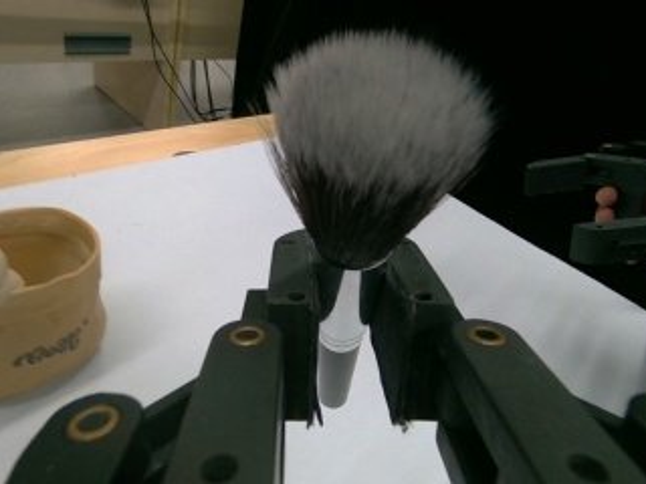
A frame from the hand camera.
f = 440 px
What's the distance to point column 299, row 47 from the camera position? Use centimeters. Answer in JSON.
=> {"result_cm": 138.8}
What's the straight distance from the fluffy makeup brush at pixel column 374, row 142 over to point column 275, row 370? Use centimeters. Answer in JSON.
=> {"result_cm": 3.7}
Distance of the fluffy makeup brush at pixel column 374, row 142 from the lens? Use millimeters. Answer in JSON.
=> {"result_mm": 68}
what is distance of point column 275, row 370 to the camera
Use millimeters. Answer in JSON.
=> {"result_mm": 64}
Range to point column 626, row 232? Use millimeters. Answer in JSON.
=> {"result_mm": 245}
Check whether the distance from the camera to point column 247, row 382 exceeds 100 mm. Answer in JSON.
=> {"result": false}
